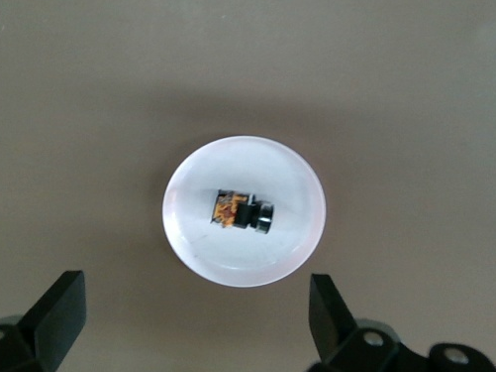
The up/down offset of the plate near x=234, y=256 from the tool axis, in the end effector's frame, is 0.11 m down.
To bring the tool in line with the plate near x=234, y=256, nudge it right.
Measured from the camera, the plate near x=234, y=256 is 0.47 m away.
